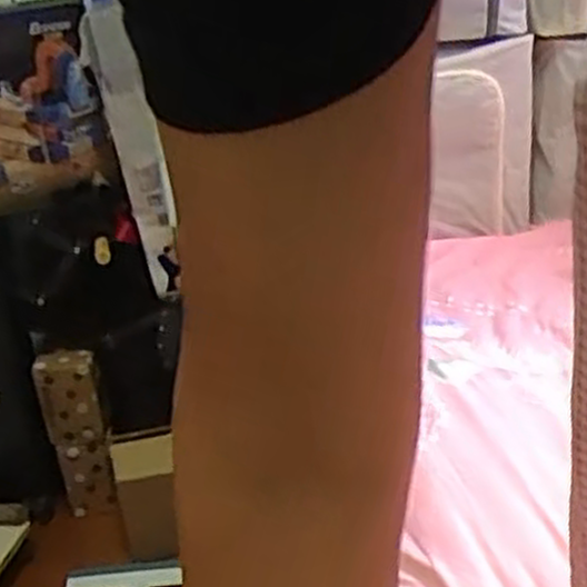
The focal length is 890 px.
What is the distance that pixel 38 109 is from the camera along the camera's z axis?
1.68m

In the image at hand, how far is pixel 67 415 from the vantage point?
168.7 centimetres

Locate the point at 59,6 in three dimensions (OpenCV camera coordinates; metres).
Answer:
(-0.413, -0.499, 1.674)

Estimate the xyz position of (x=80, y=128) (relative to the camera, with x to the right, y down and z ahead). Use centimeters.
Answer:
(-38.4, -29.1, 167.9)

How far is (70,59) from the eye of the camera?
5.392ft

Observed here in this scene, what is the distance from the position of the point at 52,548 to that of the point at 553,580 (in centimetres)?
116.5

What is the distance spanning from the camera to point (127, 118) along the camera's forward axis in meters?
1.50

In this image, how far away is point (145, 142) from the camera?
154.5 cm

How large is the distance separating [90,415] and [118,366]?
0.11 m

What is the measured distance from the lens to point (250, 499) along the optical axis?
0.29 m

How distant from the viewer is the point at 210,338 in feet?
0.96

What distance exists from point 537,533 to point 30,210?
1212 mm

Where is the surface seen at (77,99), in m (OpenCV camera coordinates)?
(-0.384, -0.338, 1.663)

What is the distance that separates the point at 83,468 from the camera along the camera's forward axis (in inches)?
68.20

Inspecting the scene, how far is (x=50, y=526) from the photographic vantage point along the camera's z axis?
5.574 ft

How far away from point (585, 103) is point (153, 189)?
1.18 meters
